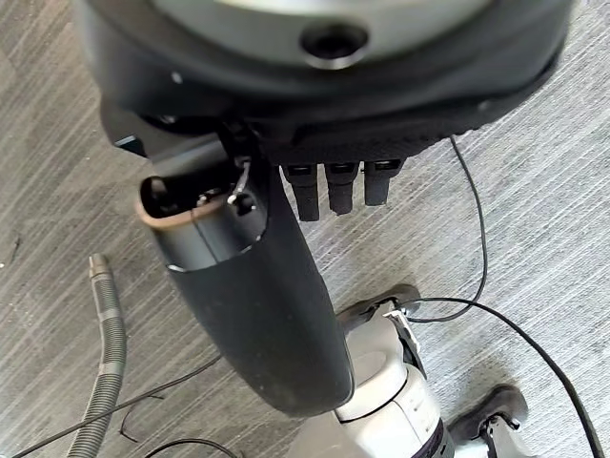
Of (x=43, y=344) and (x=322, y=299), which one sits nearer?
(x=322, y=299)

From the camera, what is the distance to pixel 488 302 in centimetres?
52.5

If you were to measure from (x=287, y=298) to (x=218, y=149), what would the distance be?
4.2cm

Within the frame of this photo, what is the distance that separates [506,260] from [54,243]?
102.3 cm

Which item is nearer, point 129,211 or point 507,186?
point 507,186

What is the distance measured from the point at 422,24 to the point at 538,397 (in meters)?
0.696

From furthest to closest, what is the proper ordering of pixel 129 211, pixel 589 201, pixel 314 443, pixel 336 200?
1. pixel 129 211
2. pixel 589 201
3. pixel 314 443
4. pixel 336 200

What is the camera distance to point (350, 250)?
0.570m

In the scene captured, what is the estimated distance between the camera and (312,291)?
90 mm

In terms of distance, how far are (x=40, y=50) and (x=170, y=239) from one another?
1069 millimetres

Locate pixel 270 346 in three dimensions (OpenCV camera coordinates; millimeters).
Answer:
(-10, 32, 86)

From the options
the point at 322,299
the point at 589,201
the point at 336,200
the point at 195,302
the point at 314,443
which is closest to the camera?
the point at 195,302

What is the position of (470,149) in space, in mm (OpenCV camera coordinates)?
(299, -163, 522)

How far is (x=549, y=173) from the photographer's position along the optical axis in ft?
1.634

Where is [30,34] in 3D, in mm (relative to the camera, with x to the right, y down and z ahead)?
(-727, -544, 745)

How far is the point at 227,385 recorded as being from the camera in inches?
24.61

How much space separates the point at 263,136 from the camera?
6.3 cm

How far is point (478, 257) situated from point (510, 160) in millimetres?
178

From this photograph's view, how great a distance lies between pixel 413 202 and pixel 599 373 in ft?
1.421

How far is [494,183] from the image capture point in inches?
20.31

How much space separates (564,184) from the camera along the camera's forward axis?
0.494 m

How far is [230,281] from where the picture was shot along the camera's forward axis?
0.071 meters

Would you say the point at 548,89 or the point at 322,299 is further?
the point at 548,89
